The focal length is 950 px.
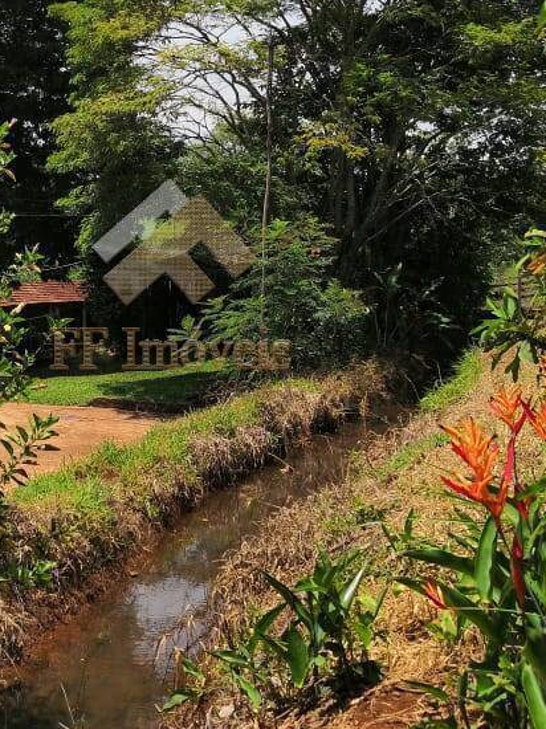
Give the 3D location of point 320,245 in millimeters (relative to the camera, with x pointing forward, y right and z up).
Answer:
(13090, 624, 1635)

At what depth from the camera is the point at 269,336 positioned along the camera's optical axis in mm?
12742

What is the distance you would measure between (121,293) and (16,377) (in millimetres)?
13223

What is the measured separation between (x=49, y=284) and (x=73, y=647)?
12760mm

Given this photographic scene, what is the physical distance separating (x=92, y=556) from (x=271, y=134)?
8407 mm

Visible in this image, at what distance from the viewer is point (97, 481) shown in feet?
23.7

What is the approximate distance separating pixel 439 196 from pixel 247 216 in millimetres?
3694

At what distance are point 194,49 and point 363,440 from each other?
6.70 meters

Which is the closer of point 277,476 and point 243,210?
point 277,476

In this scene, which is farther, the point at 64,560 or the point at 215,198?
the point at 215,198

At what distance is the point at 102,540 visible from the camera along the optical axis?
6.44m

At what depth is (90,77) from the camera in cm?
1439

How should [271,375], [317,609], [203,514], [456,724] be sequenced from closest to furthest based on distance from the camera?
[456,724] < [317,609] < [203,514] < [271,375]

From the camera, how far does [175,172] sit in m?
14.2

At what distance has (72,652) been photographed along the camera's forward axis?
17.8 feet

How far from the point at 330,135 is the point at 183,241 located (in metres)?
3.45

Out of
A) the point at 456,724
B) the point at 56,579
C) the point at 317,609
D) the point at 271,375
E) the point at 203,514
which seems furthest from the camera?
the point at 271,375

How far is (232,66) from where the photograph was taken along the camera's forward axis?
13.4 m

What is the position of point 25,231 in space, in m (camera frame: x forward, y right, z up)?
(19.02, -5.09, 2.74)

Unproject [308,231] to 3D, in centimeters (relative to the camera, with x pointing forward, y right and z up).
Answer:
(1322, 47, 186)

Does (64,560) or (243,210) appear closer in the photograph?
(64,560)

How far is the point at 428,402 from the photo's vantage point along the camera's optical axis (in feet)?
38.5

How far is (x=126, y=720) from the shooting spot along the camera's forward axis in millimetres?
4725
